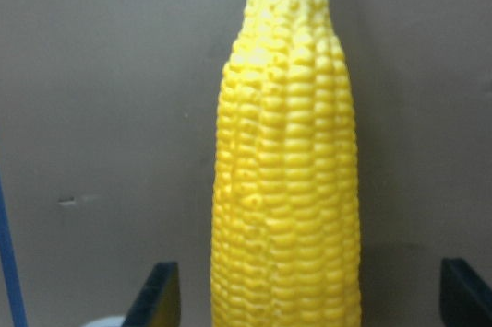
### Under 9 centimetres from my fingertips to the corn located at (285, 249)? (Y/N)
Y

